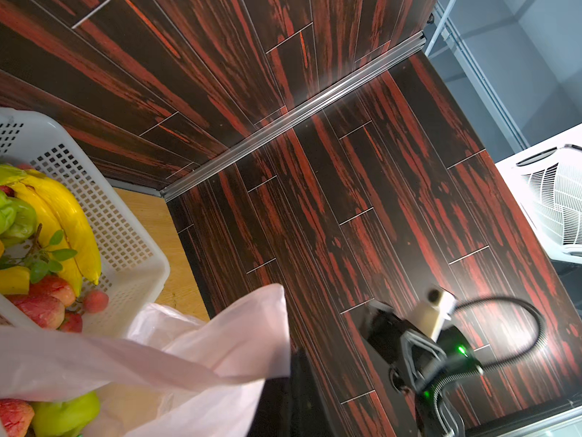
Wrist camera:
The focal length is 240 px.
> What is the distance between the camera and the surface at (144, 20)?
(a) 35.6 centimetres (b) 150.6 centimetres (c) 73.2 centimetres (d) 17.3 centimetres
(a) 35.6 centimetres
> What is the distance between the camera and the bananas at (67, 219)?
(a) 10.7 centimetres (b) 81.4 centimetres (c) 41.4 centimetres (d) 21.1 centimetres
(c) 41.4 centimetres
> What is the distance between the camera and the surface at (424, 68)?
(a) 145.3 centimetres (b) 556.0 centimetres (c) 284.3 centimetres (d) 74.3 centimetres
(d) 74.3 centimetres
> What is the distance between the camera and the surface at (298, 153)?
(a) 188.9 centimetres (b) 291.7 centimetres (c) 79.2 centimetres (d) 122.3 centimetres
(c) 79.2 centimetres
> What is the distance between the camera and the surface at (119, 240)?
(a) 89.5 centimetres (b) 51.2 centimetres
(b) 51.2 centimetres
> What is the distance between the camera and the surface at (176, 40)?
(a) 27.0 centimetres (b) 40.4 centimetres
(b) 40.4 centimetres
